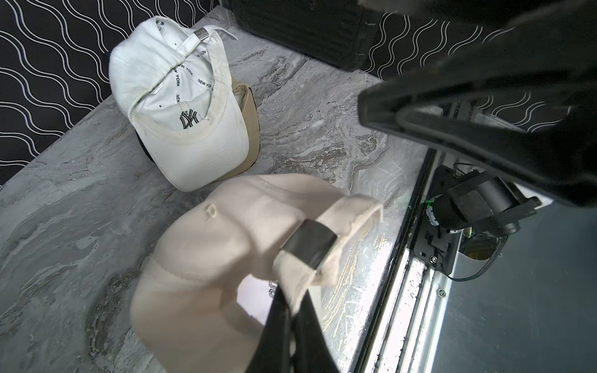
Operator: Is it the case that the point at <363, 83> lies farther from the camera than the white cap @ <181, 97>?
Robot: Yes
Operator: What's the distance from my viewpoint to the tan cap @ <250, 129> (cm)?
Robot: 40.1 cm
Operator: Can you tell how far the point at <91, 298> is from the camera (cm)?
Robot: 33.7 cm
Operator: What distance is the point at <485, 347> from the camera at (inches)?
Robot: 13.0 in
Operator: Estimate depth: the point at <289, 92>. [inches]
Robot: 20.3 in
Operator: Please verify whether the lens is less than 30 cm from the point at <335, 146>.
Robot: No
